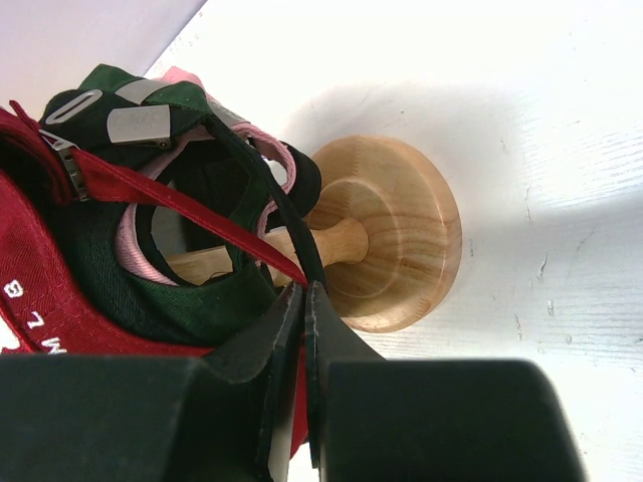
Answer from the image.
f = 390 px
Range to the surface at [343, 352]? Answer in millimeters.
About 81 mm.
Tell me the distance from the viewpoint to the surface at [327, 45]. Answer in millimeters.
About 317 mm.
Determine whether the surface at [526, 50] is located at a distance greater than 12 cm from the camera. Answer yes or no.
Yes.
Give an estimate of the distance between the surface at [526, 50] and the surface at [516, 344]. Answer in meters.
About 0.181 m.
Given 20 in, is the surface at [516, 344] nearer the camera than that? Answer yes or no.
Yes.
